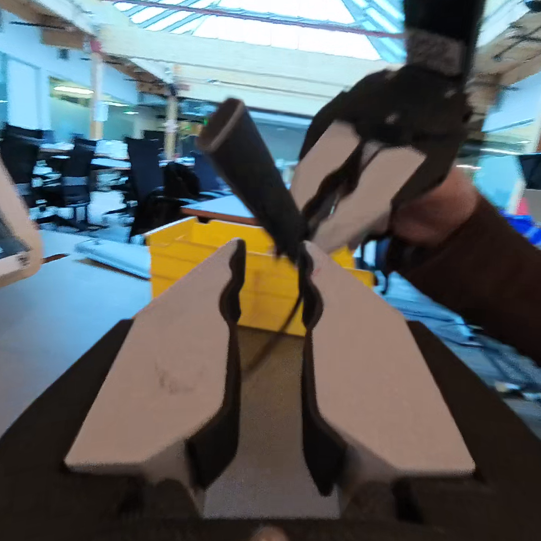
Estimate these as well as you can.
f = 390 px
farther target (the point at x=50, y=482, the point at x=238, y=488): The point at x=238, y=488.
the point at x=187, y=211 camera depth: 188 centimeters.
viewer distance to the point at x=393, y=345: 9 centimeters.
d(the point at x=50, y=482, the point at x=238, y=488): 22 centimeters.
